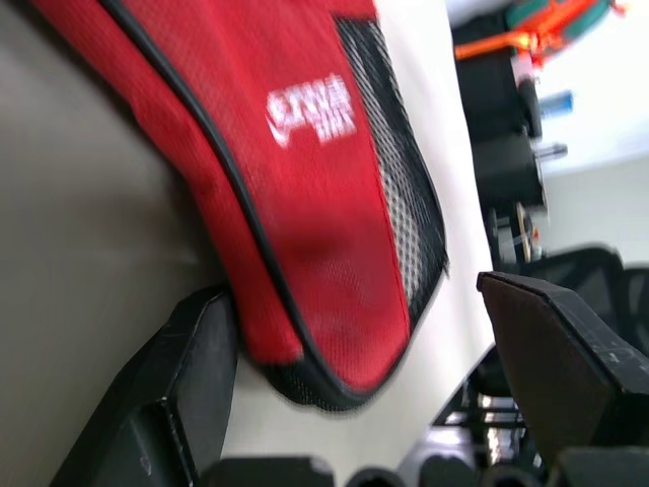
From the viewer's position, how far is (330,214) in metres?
0.11

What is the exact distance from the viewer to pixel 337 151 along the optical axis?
120 millimetres

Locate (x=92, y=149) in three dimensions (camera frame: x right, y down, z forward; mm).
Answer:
(-46, -20, 79)

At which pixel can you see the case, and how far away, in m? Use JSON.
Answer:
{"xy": [305, 203], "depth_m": 0.103}

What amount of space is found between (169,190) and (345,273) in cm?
5.2

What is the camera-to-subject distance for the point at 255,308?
0.09m

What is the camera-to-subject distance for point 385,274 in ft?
0.44

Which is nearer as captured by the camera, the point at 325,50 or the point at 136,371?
the point at 136,371

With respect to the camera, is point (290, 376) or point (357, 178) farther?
point (357, 178)

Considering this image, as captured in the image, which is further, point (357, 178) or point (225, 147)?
point (357, 178)

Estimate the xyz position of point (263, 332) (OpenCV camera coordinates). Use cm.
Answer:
(-1.4, 1.9, 9.1)

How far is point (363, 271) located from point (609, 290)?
3.512ft

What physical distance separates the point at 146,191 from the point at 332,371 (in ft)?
0.20

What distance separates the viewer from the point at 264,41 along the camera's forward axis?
0.346 ft

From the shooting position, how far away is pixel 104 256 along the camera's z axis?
7.9 cm

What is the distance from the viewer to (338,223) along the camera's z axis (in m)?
0.12

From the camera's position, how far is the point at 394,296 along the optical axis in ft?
0.45
